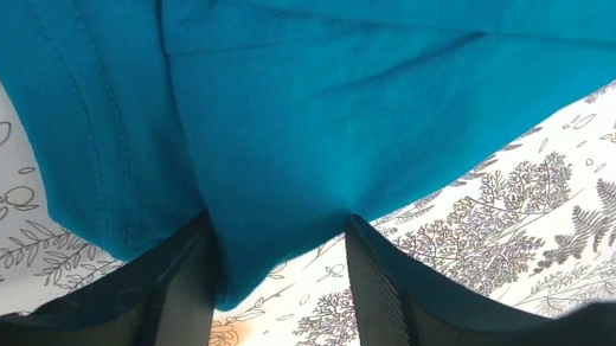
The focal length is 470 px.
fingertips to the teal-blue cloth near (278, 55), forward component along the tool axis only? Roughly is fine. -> The teal-blue cloth near (278, 55): 1 cm.
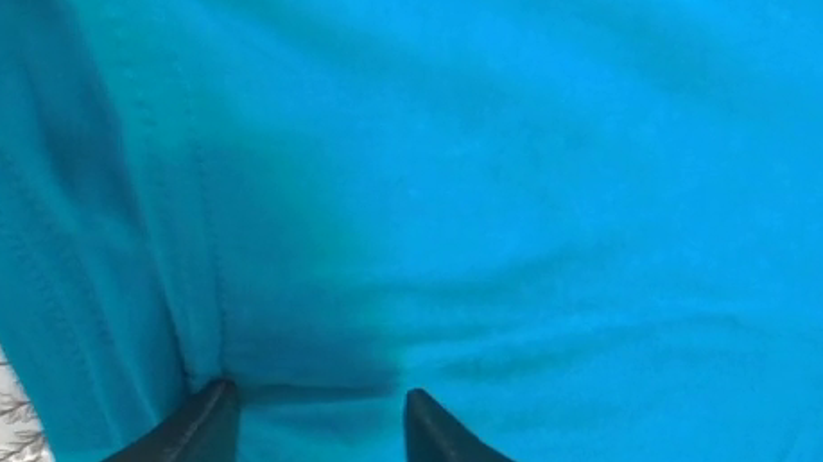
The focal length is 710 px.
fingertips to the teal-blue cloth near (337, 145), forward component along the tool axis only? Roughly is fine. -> The teal-blue cloth near (337, 145): 3 cm.
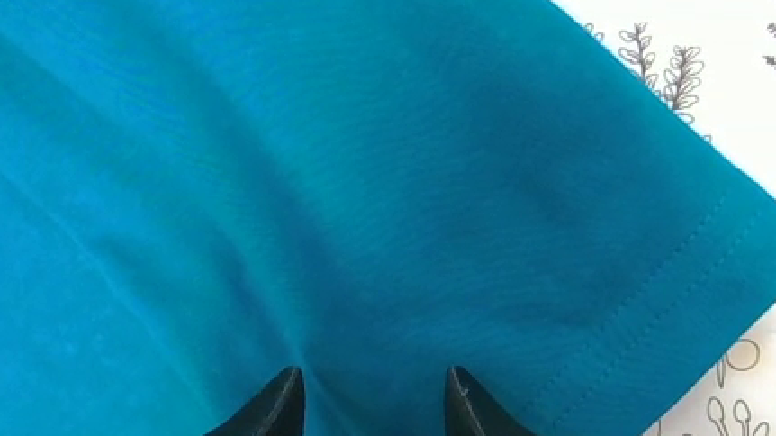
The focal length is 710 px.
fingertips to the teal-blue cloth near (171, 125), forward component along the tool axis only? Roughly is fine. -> The teal-blue cloth near (171, 125): 4 cm.
